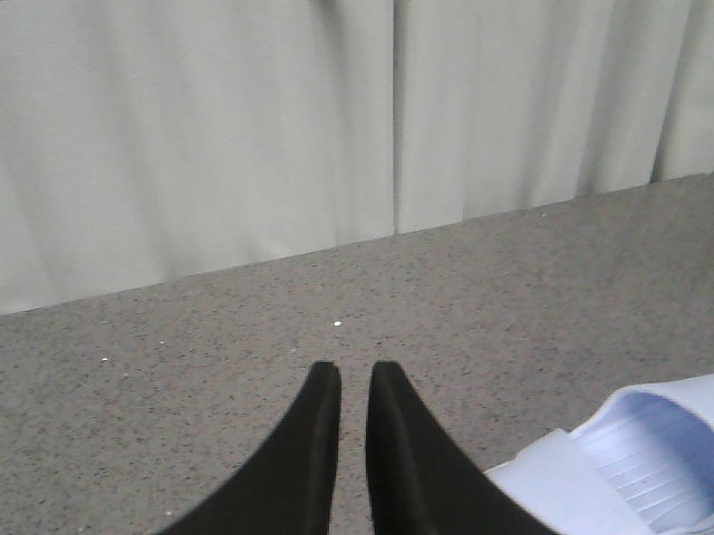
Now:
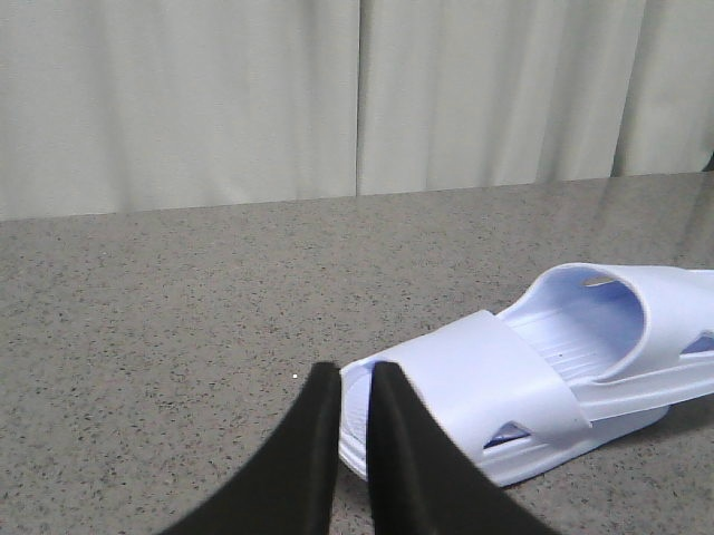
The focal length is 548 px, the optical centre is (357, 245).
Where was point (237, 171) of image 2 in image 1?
[276, 227]
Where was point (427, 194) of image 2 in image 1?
[467, 226]
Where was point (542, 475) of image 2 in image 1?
out of view
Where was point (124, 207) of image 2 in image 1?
[167, 275]
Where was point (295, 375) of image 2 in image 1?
hidden
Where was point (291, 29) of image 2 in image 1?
[327, 86]
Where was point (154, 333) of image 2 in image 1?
[227, 451]
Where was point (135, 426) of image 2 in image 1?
out of view
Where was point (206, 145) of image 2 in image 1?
[245, 207]
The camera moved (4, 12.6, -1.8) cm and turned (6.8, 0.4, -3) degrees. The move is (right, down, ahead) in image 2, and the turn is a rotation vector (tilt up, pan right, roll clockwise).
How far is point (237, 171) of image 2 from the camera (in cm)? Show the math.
In image 1: (276, 227)
Lens distortion: small
Corrected for the turn = (276, 227) rotated by (-6.8, -0.4, 3) degrees = (271, 288)
Disparity in y = 288 − 171 = 117 px
Pixels from centre = 288 − 245 = 43 px
Depth = (focal length × move down − pixels from centre × move ahead) / disparity = (548 × 12.6 − 43 × (-1.8)) / 117 = (6904.8 − (-77.4)) / 117 = 6982.2 / 117 = 59.7 cm
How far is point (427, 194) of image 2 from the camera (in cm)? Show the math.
In image 1: (467, 226)
Lens distortion: small
Corrected for the turn = (467, 226) rotated by (-6.8, -0.4, 3) degrees = (463, 297)
Disparity in y = 297 − 194 = 103 px
Pixels from centre = 297 − 245 = 52 px
Depth = (focal length × move down − pixels from centre × move ahead) / disparity = (548 × 12.6 − 52 × (-1.8)) / 103 = (6904.8 − (-93.6)) / 103 = 6998.4 / 103 = 67.9 cm
